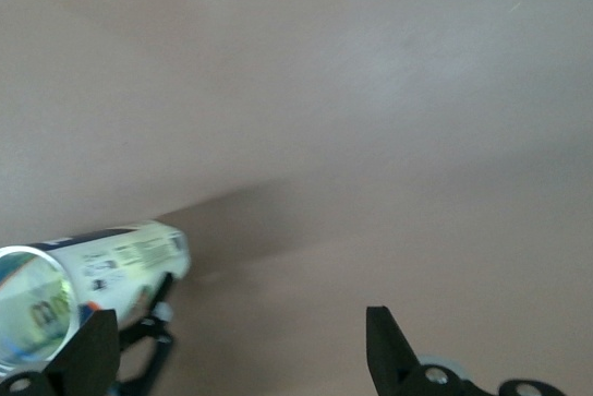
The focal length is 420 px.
the tube at pixel (84, 270) side relative to gripper (left/right): left
the tube at pixel (84, 270) ahead of fingertips along the gripper's axis (cm): 9.3
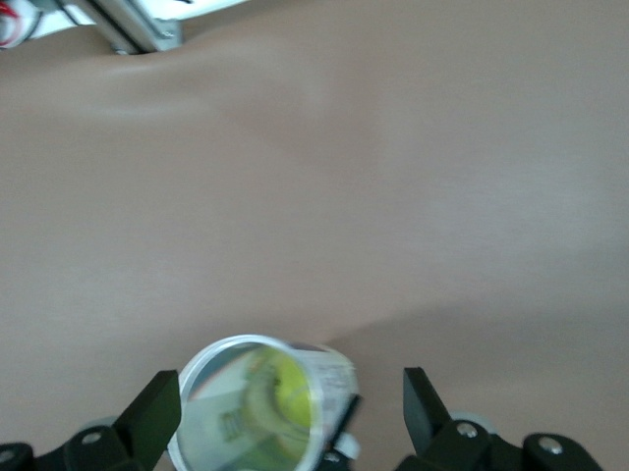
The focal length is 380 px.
the yellow-green tennis ball at pixel (285, 397) side relative to gripper (left/right): left
the yellow-green tennis ball at pixel (285, 397) ahead of fingertips along the gripper's axis (cm): 9.8
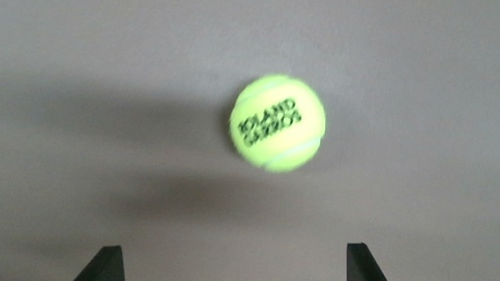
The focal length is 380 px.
the ball at pixel (277, 123) side relative to gripper (left/right): right
the ball at pixel (277, 123) ahead of fingertips along the gripper's axis (cm): 9.3
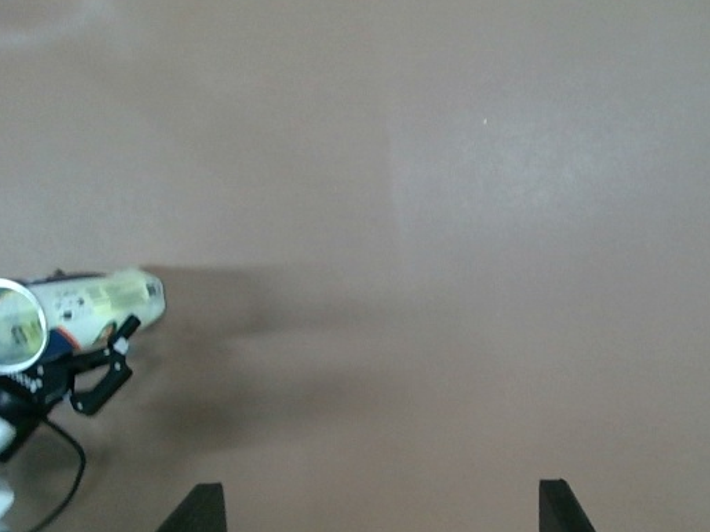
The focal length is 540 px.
the can at pixel (57, 316) side relative to gripper (left/right): left
the can at pixel (57, 316) ahead of fingertips along the gripper's axis (cm): 27.8
